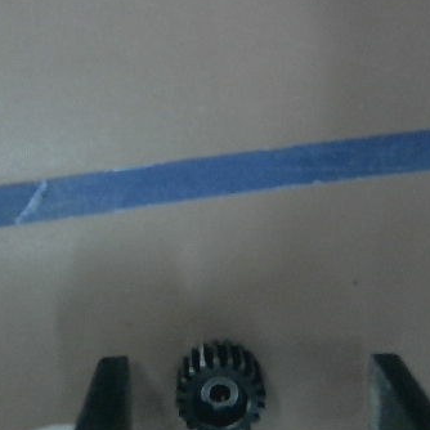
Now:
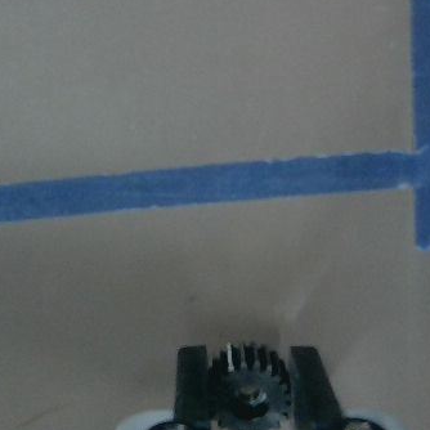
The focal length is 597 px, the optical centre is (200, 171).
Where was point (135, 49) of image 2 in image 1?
[301, 16]
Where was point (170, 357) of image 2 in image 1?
[329, 345]
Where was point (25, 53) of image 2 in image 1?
[185, 22]
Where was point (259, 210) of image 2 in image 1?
[425, 182]
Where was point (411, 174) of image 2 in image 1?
out of view
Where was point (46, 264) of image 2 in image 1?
[201, 248]
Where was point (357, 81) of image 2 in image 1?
out of view
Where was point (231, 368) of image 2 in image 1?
on the gripper
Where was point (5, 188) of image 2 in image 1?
[160, 167]
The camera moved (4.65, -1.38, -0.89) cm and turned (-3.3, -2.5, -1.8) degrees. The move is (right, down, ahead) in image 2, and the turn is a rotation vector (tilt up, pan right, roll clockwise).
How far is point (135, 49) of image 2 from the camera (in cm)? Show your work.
Same point in image 1: (301, 16)
Lens distortion: small
Without the rotation = (301, 16) rotated by (3.3, 2.5, 1.8) degrees = (335, -19)
Parallax in x = 335 - 135 = 200 px
Pixels from centre = 335 - 200 = 135 px
Depth = (focal length * move right - pixels from centre * move ahead) / parallax = (597 * 4.65 - 135 * (-0.89)) / 200 = (2776.05 - (-120.15)) / 200 = 2896.2 / 200 = 14.5 cm
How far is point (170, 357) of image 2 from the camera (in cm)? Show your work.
Same point in image 1: (329, 345)
Lens distortion: small
Without the rotation = (329, 345) rotated by (3.3, 2.5, 1.8) degrees = (349, 314)
Parallax in x = 349 - 170 = 179 px
Pixels from centre = 349 - 200 = 149 px
Depth = (focal length * move right - pixels from centre * move ahead) / parallax = (597 * 4.65 - 149 * (-0.89)) / 179 = (2776.05 - (-132.61)) / 179 = 2908.66 / 179 = 16.2 cm
